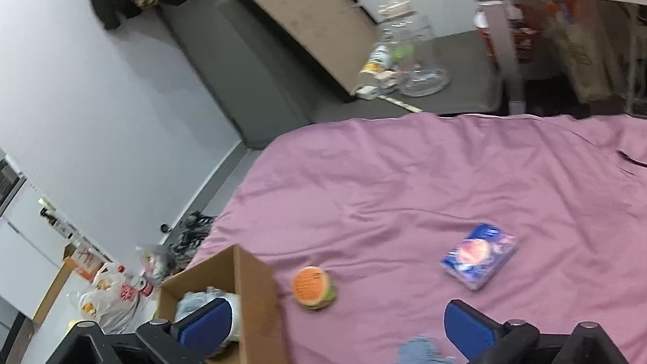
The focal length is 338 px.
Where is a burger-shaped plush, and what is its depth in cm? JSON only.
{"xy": [314, 287], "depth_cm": 40.0}
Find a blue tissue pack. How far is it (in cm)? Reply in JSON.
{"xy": [478, 255], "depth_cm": 32.8}
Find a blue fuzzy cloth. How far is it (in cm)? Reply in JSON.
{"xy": [417, 363], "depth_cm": 28.3}
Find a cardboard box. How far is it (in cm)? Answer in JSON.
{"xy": [259, 298], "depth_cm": 37.8}
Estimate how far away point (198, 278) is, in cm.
42.6
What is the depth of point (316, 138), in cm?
63.9
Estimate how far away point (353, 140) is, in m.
0.579
